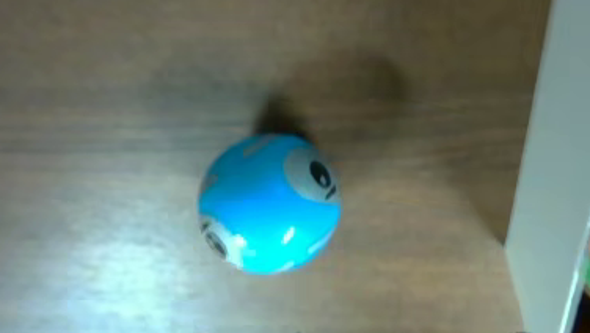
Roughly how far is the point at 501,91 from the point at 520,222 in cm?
5.8

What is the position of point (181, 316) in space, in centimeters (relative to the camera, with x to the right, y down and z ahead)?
(-6.6, 8.8, 30.9)

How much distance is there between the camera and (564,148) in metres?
0.16

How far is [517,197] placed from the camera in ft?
0.74

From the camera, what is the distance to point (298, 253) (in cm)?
20.6

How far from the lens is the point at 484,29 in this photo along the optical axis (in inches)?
7.92

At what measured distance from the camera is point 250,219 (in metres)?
0.20

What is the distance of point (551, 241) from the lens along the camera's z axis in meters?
0.17

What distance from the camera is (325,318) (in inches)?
11.34

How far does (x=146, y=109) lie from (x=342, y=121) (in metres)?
0.09

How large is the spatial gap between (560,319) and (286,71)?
148mm

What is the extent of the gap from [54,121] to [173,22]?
0.08 meters

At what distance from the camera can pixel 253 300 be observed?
293mm

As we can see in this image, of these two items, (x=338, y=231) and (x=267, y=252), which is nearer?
(x=267, y=252)

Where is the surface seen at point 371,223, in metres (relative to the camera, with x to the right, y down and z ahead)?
(0.039, 0.029, 0.254)

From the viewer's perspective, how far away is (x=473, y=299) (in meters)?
0.26

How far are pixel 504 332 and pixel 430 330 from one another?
4.1cm

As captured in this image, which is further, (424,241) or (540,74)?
(424,241)

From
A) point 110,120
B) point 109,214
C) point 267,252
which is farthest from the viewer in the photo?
point 109,214

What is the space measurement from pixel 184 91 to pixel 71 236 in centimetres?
11.5

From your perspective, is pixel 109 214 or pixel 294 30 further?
pixel 109 214

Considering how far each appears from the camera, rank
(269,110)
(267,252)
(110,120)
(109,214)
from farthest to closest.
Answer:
(109,214) > (110,120) > (269,110) > (267,252)

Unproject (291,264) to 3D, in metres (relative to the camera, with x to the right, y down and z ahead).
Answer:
(-0.001, 0.040, 0.211)
